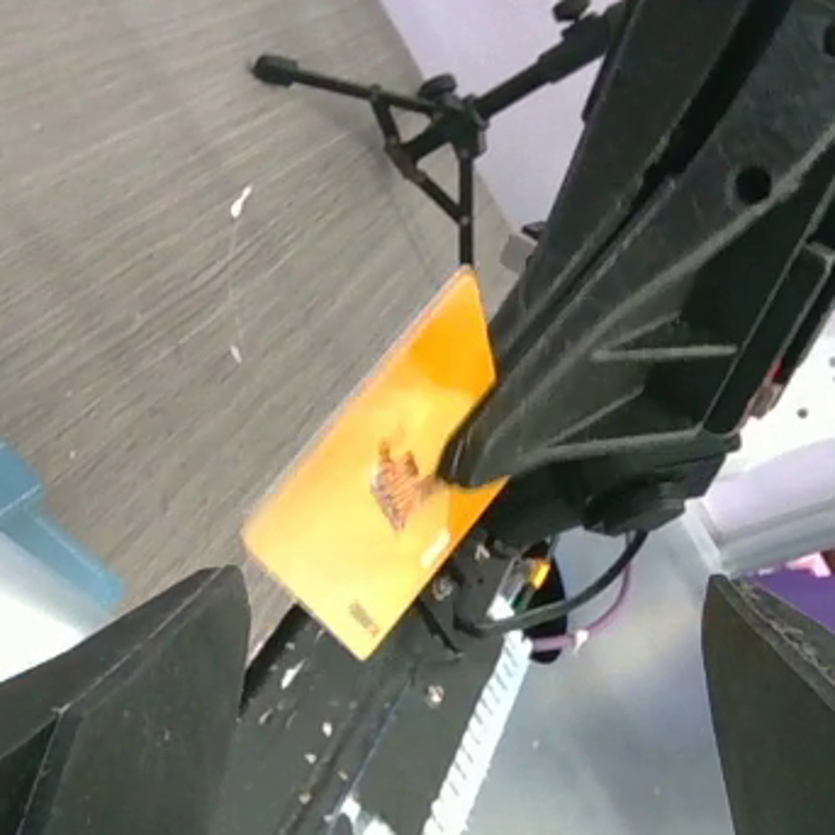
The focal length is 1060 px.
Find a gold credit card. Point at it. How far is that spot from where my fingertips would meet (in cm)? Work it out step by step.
Where the fingertips would meet: pixel (466, 589), depth ~ 14.9 cm
Gold credit card: pixel (356, 527), depth ~ 18.4 cm
Ahead = object depth - fingertip depth = 18.4 - 14.9 = 3.5 cm
Right of the fingertips ~ -2.0 cm
Down from the fingertips ~ -0.6 cm
Total distance = sqrt(ahead**2 + right**2 + down**2) = sqrt(3.5**2 + (-2.0)**2 + (-0.6)**2) = 4.1 cm
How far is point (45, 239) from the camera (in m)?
0.404
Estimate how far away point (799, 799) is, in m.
0.102
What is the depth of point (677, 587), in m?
0.815
